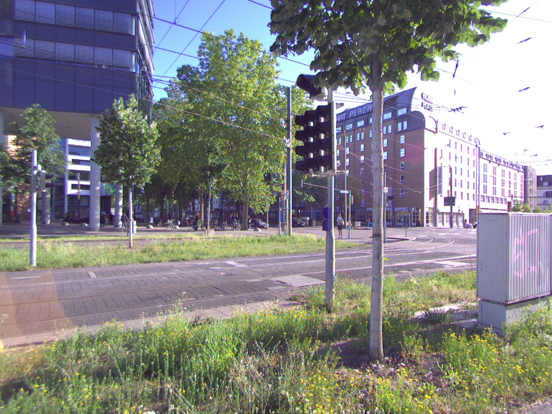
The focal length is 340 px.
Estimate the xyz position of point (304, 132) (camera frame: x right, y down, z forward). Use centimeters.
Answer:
(51, -126, 601)

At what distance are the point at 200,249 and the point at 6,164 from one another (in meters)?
15.1

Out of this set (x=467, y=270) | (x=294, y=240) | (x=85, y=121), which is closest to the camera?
(x=467, y=270)

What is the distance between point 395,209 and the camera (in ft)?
244

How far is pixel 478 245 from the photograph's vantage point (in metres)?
4.38

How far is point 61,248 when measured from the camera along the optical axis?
12.8 m

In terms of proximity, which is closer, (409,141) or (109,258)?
(109,258)

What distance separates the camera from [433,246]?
60.2 feet

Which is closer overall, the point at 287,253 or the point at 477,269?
the point at 477,269

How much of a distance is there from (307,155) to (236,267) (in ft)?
17.1

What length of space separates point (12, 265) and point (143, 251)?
439 centimetres

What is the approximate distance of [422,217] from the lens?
6885cm

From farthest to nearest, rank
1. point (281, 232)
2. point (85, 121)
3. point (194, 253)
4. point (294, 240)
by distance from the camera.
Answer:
point (85, 121) → point (281, 232) → point (294, 240) → point (194, 253)

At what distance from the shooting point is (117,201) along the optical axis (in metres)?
39.1

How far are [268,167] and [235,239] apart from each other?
20070 millimetres

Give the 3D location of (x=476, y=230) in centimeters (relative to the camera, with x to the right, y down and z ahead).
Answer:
(260, 30, 441)

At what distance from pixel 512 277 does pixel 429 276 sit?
4.71 metres

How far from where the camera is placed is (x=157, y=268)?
401 inches

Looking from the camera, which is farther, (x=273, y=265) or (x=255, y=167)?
(x=255, y=167)

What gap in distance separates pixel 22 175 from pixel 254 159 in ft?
64.2

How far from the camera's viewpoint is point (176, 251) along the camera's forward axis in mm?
13226

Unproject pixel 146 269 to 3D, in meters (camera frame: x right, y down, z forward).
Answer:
(-3.80, 1.76, 9.93)

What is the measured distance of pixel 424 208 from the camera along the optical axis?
7071 cm
